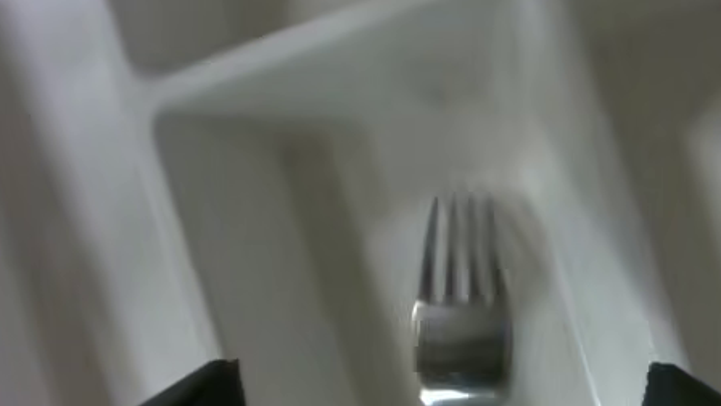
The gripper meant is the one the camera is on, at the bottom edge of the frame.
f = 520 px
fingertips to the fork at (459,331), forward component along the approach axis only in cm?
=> Roughly 4.5 cm.
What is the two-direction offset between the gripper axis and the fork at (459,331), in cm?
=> Right by 0.6 cm, down by 2.4 cm.
